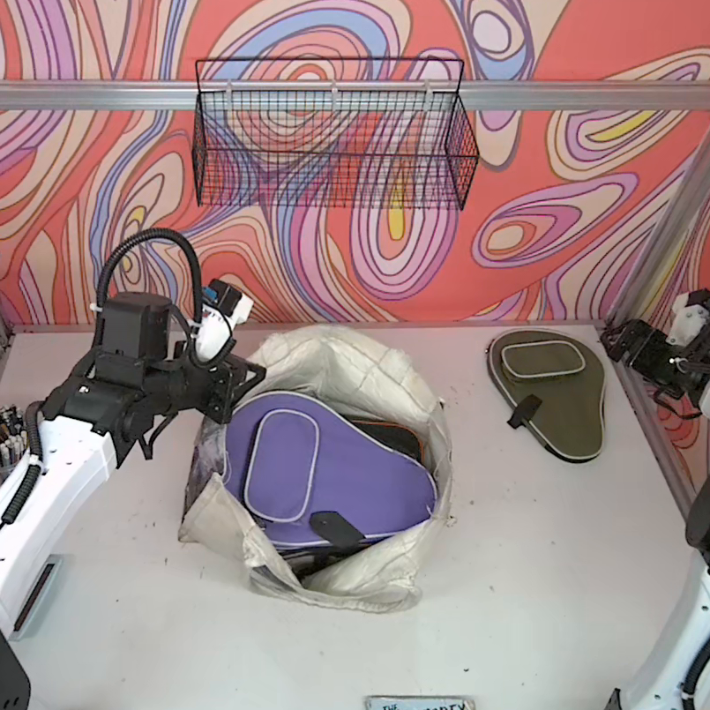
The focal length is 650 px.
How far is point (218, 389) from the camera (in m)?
0.699
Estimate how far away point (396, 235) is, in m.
1.124
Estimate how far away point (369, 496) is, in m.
0.806
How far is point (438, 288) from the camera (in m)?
1.198
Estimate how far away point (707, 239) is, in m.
1.026
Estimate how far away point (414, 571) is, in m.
0.692
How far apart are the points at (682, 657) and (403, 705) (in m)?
0.315
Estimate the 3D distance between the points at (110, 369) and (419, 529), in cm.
38.5
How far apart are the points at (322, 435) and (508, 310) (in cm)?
60.3
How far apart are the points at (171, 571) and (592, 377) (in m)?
0.778
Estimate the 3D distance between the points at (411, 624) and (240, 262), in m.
0.664
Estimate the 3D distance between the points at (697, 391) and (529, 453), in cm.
31.4
